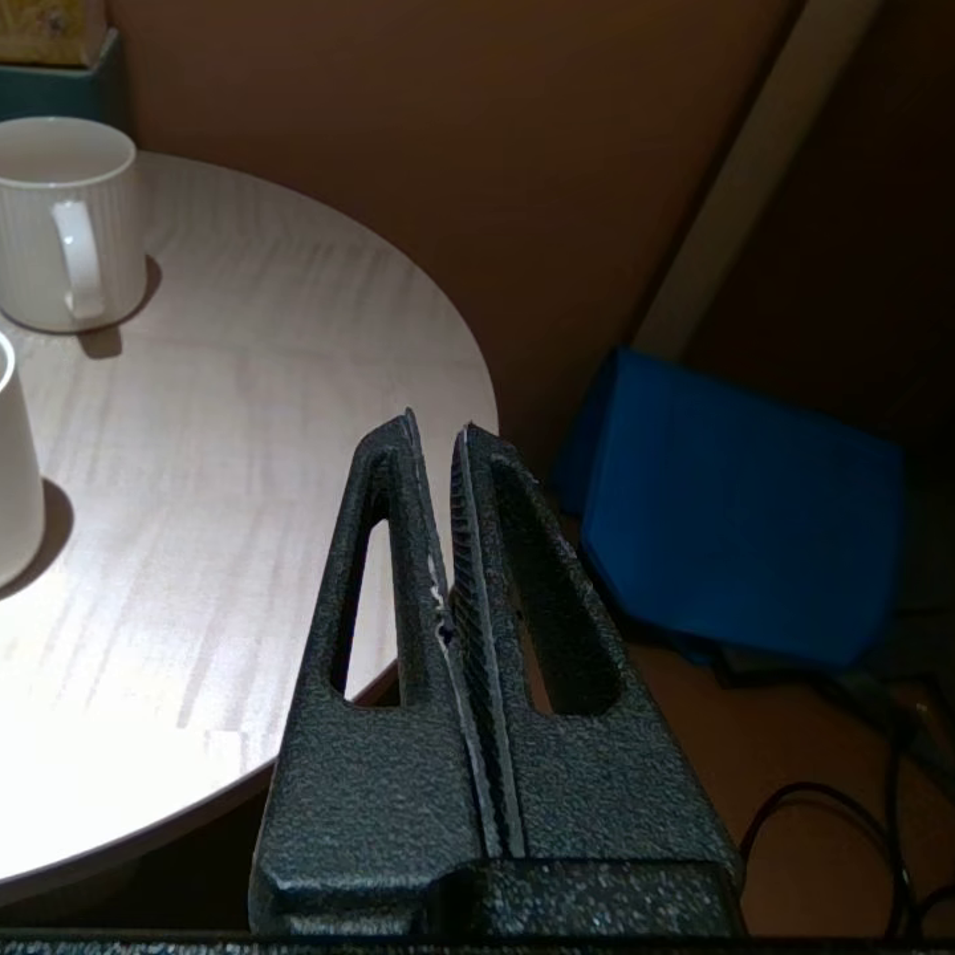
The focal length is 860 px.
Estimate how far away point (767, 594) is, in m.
0.73
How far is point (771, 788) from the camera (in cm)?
67.2
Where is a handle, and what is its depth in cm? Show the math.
Location: (84, 300)
Edges: (70, 201), (88, 320)
Span in pixels = sqrt((88 - 70)^2 + (320 - 201)^2) = 120 px
Actual span: about 6.5 cm
Distance = focal length * actual span / span in pixels = 860 * 6.5 / 120 = 46.6 cm
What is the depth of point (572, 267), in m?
0.82
